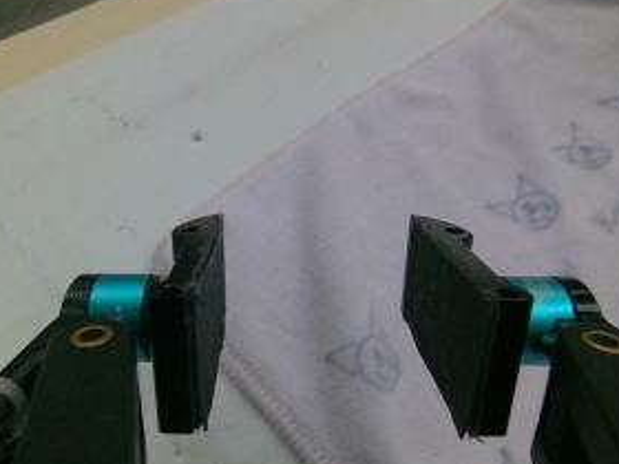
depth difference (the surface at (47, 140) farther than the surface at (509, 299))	142 millimetres
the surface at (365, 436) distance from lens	155 millimetres
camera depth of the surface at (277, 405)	157 millimetres
